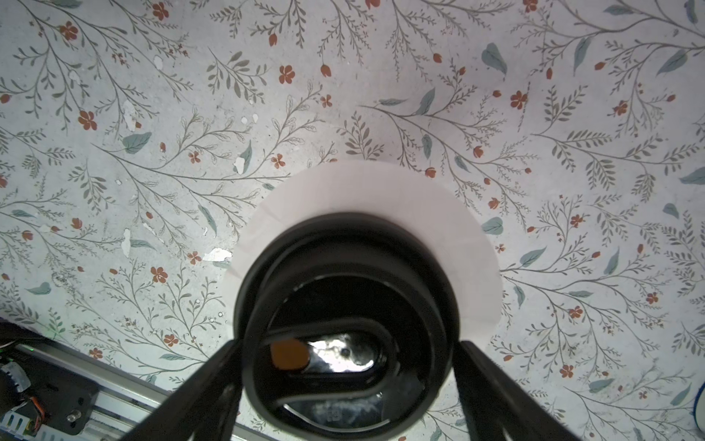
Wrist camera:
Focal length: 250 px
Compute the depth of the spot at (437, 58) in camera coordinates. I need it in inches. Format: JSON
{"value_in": 9.8}
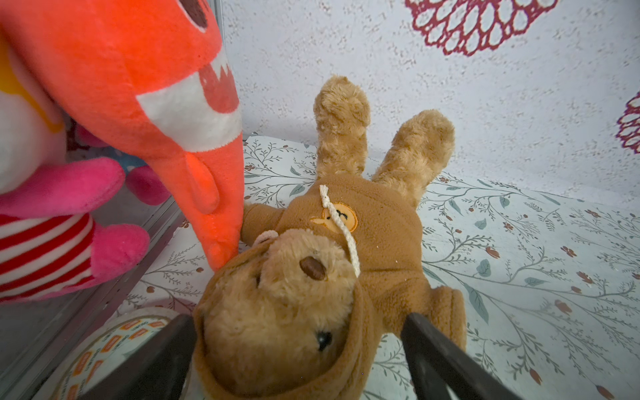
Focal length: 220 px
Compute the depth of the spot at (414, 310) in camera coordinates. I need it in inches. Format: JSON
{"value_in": 5.1}
